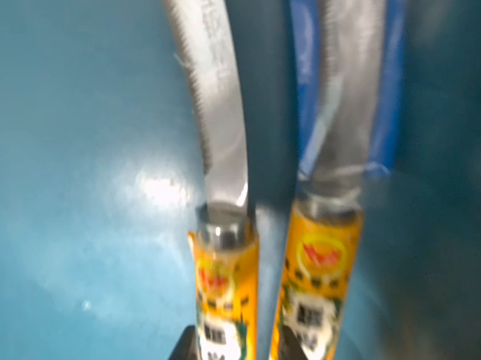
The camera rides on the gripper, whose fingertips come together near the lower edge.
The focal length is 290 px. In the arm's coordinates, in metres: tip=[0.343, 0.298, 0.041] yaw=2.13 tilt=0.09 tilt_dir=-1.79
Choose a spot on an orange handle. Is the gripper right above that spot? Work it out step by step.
Orange handle: pixel (226, 269)
Spot straight below the gripper: (238, 339)
Offset right in the picture: about -0.003 m
Offset up in the picture: about 0.028 m
Picture right, in the arm's axes = (cos(yaw), sin(yaw)) = (cos(2.13), sin(2.13)) = (-0.531, 0.848)
Picture up, in the arm's axes = (-sin(yaw), cos(yaw)) = (-0.848, -0.531)
Move = offset right * picture right + offset up * picture up = -0.003 * (-0.531, 0.848) + 0.028 * (-0.848, -0.531) = (-0.022, -0.017) m
Target = tip + move = (0.343, 0.298) + (-0.022, -0.017) = (0.321, 0.281) m
Distance to move = sqrt((-0.022)^2 + (-0.017)^2) = 0.028 m
Lined up (within 0.02 m)? 0.028 >= 0.02, so no
